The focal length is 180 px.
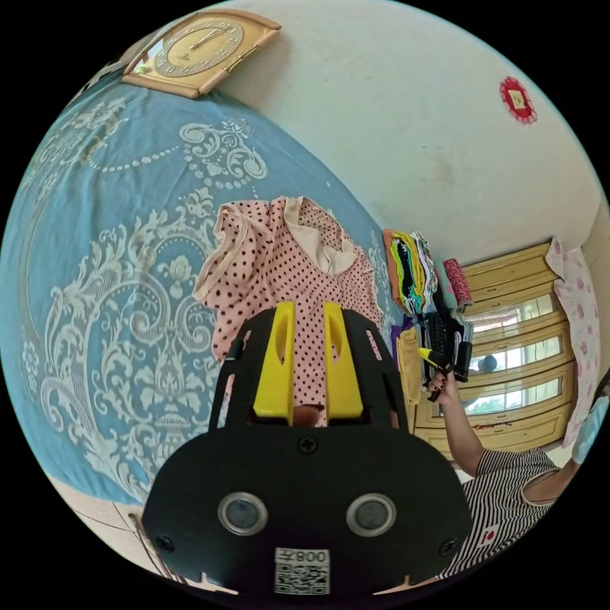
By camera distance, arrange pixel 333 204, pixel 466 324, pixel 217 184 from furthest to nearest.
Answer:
pixel 466 324 → pixel 333 204 → pixel 217 184

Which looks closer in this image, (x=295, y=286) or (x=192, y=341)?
(x=192, y=341)

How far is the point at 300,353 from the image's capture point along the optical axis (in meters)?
0.370

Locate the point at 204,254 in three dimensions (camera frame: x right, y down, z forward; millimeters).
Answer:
(-172, -95, 265)

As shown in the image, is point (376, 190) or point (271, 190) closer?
point (271, 190)

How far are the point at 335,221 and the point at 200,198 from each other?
0.459 metres

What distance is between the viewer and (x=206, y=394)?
224 mm

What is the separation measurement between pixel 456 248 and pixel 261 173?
1725 millimetres

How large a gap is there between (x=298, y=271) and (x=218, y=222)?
0.208 meters

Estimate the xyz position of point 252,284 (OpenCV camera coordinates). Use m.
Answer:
(-0.097, -0.047, 0.310)

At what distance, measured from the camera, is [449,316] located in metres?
1.068

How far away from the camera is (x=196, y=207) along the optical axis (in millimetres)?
256

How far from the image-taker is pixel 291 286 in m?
0.391

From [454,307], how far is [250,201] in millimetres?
1498

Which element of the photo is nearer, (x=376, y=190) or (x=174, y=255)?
(x=174, y=255)

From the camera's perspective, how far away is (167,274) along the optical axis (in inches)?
8.45

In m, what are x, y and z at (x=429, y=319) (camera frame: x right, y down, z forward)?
(0.930, 0.062, 1.164)

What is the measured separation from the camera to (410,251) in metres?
0.884

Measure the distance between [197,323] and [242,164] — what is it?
399 mm

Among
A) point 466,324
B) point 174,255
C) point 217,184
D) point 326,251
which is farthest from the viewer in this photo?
point 466,324

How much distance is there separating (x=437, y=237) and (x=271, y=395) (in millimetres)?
1649

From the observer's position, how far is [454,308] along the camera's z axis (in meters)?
1.109

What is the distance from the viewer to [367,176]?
73.2 centimetres
